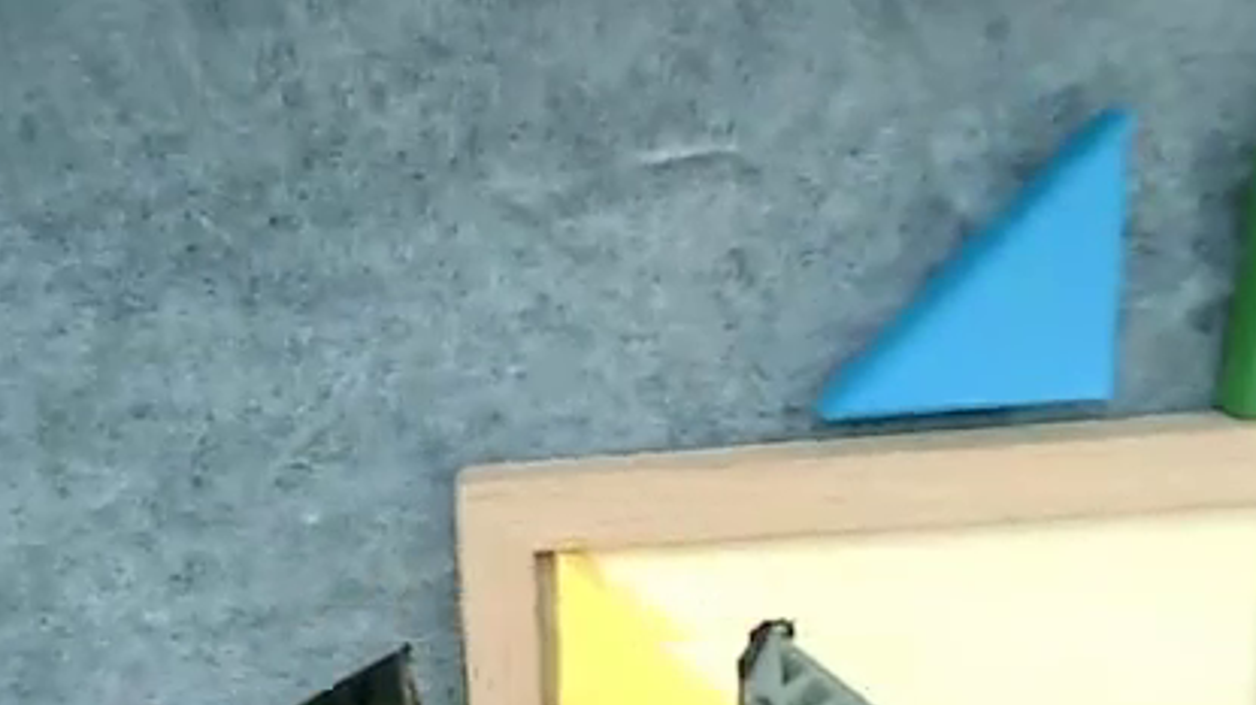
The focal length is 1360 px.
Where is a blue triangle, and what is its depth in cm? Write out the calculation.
Position in the image: (1012, 328)
Edge pixels: (960, 250), (1107, 398)
Span in the image = √((1107 − 960)² + (398 − 250)²) = 209 px
Physical span ≈ 2.5 cm
Depth = focal length × physical span / span in the image = 1360 × 2.5 / 209 = 16.3 cm
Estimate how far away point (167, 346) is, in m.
0.174
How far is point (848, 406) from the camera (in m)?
0.168
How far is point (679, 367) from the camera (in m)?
0.175
